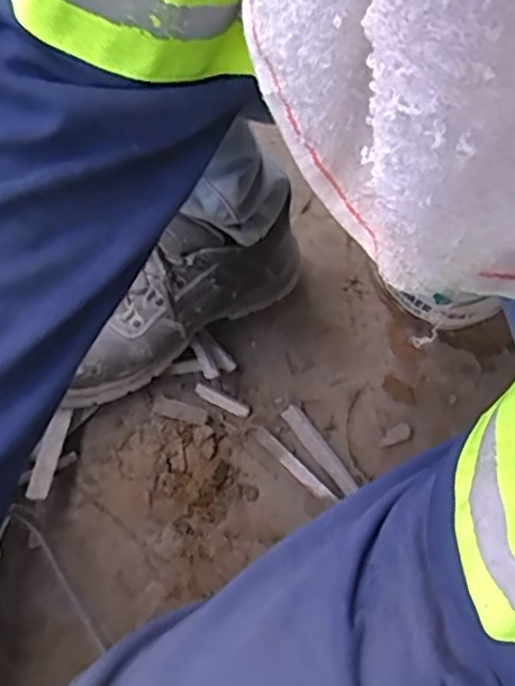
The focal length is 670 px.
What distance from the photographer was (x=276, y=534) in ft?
1.930

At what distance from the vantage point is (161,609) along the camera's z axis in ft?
1.802

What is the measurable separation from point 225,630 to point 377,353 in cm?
45.6

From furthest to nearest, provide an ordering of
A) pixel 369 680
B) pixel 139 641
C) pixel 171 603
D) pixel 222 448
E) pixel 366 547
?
1. pixel 222 448
2. pixel 171 603
3. pixel 139 641
4. pixel 366 547
5. pixel 369 680

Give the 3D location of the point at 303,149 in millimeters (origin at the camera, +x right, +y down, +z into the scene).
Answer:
(18, -77, 272)

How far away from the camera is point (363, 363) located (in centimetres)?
68.9

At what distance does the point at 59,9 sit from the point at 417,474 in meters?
0.228

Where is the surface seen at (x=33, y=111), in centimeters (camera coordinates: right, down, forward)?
(-8.3, -8.5, 25.5)

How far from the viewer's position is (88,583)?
548mm

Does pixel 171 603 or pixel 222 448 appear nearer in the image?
pixel 171 603

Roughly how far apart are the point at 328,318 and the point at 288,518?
0.221 meters

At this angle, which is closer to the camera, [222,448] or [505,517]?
[505,517]

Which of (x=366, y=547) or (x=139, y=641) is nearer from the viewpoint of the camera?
(x=366, y=547)

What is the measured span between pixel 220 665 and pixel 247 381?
0.418m

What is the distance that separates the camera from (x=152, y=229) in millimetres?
288

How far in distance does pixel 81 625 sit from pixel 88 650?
0.021m

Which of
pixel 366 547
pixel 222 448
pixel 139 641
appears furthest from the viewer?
pixel 222 448

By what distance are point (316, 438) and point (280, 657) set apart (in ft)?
1.262

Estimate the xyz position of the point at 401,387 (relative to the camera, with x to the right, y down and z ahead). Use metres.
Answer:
(0.146, 0.046, 0.668)

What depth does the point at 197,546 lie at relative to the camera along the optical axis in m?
0.578

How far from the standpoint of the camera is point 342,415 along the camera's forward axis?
2.151 ft

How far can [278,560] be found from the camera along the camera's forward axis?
0.947 feet

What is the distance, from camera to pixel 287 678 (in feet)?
0.816
